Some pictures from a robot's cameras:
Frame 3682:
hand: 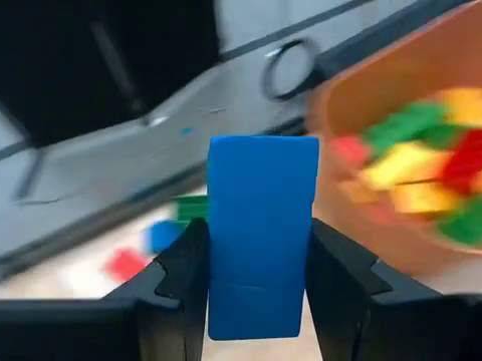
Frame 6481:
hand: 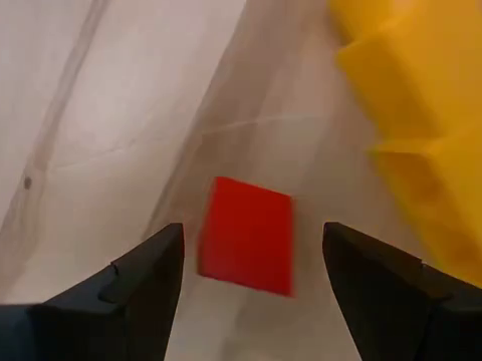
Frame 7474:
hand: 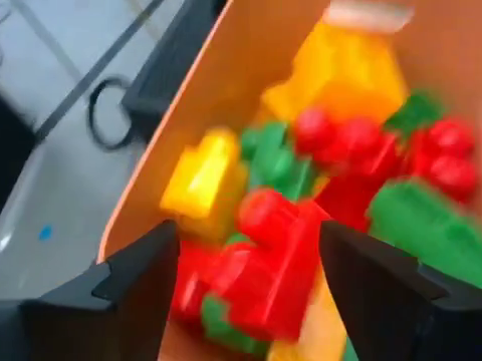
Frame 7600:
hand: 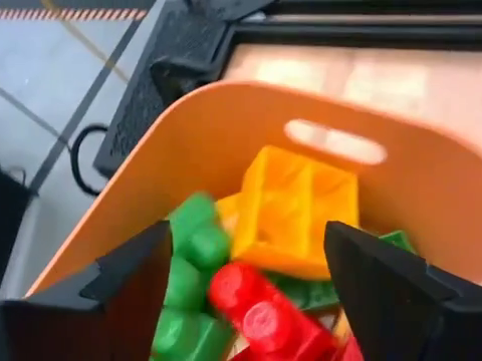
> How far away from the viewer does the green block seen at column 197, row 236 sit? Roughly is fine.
0.19 metres
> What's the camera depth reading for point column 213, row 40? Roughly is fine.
0.38 metres
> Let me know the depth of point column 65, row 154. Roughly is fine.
1.51 metres
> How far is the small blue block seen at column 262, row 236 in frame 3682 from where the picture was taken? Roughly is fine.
0.09 metres
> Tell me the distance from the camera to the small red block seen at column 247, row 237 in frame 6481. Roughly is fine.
0.11 metres
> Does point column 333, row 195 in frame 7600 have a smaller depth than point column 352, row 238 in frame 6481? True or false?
false
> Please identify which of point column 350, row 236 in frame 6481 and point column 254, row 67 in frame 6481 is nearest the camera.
point column 350, row 236 in frame 6481
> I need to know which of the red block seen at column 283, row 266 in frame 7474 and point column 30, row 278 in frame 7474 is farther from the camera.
point column 30, row 278 in frame 7474
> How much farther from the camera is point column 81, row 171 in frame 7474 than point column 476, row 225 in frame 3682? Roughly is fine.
1.01 metres
